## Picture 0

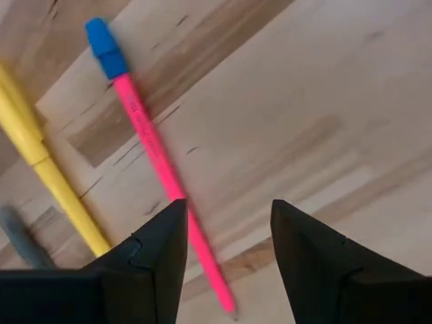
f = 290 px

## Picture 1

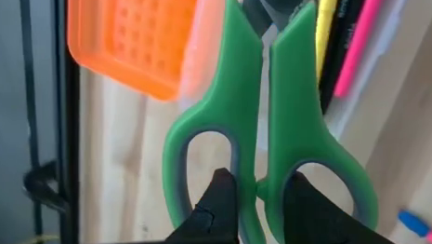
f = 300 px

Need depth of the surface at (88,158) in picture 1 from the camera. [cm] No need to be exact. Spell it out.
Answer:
Thirty-nine centimetres
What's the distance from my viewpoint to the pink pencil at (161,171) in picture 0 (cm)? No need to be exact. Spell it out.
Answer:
Fourteen centimetres
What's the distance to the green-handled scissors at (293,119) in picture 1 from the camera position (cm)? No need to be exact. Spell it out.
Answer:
Nine centimetres
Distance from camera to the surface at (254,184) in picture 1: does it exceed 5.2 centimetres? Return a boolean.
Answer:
True
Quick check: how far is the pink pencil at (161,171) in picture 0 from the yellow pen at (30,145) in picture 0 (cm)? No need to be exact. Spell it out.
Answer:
Seven centimetres
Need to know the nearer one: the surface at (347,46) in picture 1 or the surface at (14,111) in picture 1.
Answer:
The surface at (347,46) in picture 1
